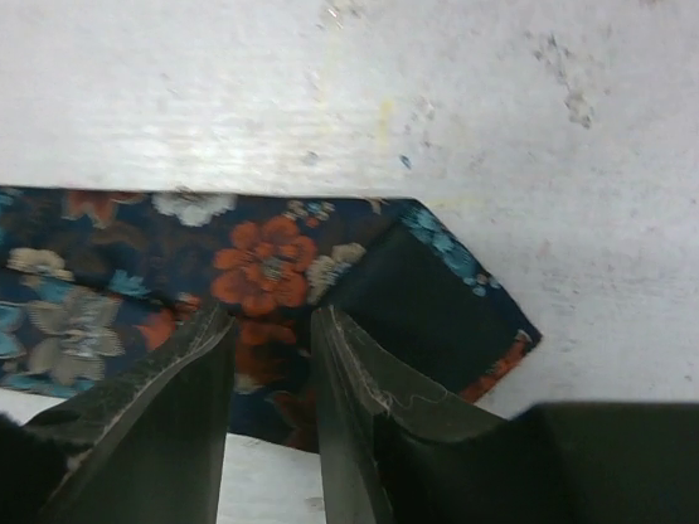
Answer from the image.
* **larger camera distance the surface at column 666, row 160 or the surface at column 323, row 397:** surface at column 666, row 160
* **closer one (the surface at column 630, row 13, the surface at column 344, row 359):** surface at column 344, row 359
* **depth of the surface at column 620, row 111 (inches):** 6.5
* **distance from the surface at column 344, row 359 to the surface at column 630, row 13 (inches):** 5.3
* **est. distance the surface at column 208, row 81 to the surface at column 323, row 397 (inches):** 4.2
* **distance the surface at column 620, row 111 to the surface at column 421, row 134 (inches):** 2.2
